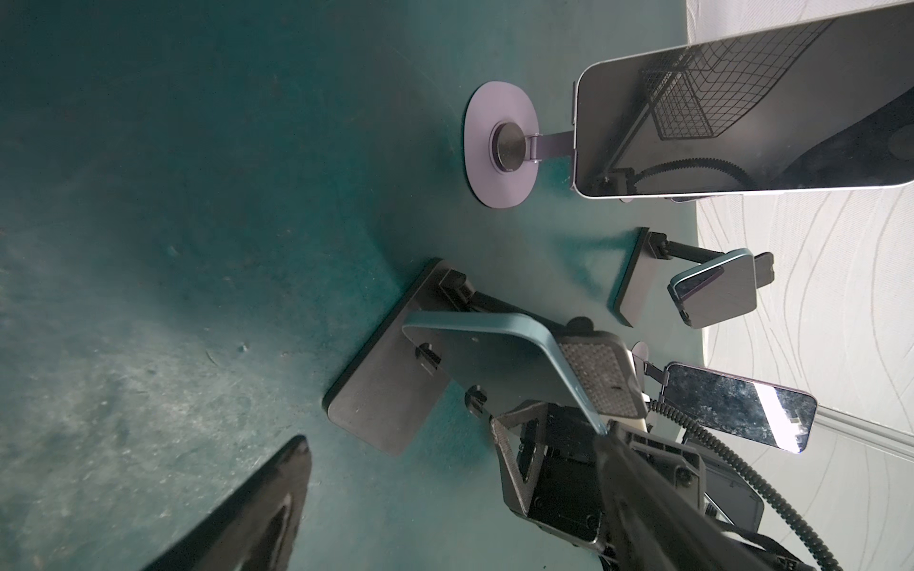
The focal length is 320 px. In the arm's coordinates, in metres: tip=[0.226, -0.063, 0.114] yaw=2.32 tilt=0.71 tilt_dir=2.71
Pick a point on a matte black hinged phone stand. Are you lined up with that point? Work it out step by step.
Matte black hinged phone stand: pixel (376, 400)
Spot straight below the gripper: (323, 337)
Error right in the image ≈ 0.029 m
Error up in the image ≈ -0.046 m
Image right, in the arm's axes = (cos(yaw), sin(yaw)) = (cos(2.32), sin(2.32)) = (-0.681, 0.732)
Image up, in the arm's axes = (-sin(yaw), cos(yaw)) = (-0.732, -0.681)
Move = error right × image right + error up × image up = 0.029 × (-0.681, 0.732) + (-0.046) × (-0.732, -0.681) = (0.014, 0.053) m
New position = tip + move = (0.226, -0.063) + (0.014, 0.053) = (0.240, -0.010) m
Length of the move = √(0.014² + 0.053²) = 0.055 m
Lined up (within 0.02 m)? 0.055 ≥ 0.02, so no
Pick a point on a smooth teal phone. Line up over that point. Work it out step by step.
Smooth teal phone: pixel (494, 356)
Spot straight below the gripper: (323, 337)
Error right in the image ≈ 0.046 m
Error up in the image ≈ 0.007 m (measured parallel to the ground, though from here the point appears below the landing spot)
Image right, in the arm's axes = (cos(yaw), sin(yaw)) = (cos(2.32), sin(2.32)) = (-0.681, 0.732)
Image up, in the arm's axes = (-sin(yaw), cos(yaw)) = (-0.732, -0.681)
Move = error right × image right + error up × image up = 0.046 × (-0.681, 0.732) + 0.007 × (-0.732, -0.681) = (-0.036, 0.029) m
New position = tip + move = (0.226, -0.063) + (-0.036, 0.029) = (0.190, -0.034) m
Length of the move = √((-0.036)² + 0.029²) = 0.046 m
Lined up to begin with (within 0.02 m)? 0.046 ≥ 0.02, so no
